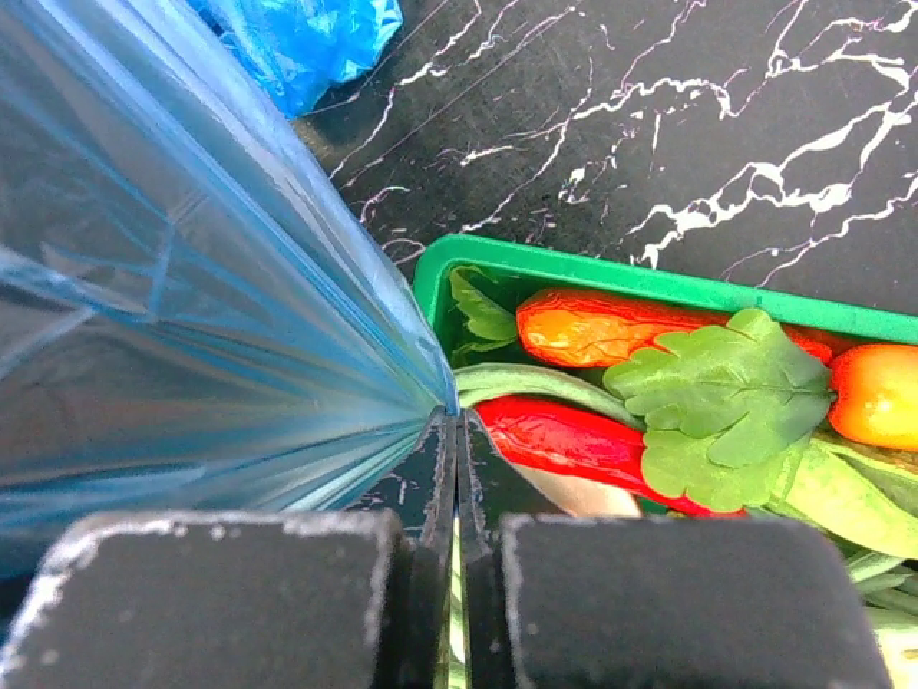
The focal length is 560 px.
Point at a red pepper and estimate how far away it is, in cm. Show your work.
Position in the image: (540, 434)
Endpoints: (594, 479), (611, 420)
Size in the image = sqrt((611 - 594)^2 + (479 - 420)^2) = 61 px
Actual size: about 2.8 cm
Distance = focal length * actual size / size in the image = 560 * 2.8 / 61 = 25.7 cm
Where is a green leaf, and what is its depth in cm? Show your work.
Position in the image: (737, 388)
Endpoints: (670, 334), (787, 447)
Size in the image = sqrt((787 - 670)^2 + (447 - 334)^2) = 163 px
Actual size: about 6.8 cm
Distance = focal length * actual size / size in the image = 560 * 6.8 / 163 = 23.4 cm
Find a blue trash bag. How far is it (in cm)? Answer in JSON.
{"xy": [301, 46], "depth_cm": 24.9}
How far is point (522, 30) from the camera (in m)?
0.28
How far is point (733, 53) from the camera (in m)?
0.28
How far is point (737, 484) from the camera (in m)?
0.23
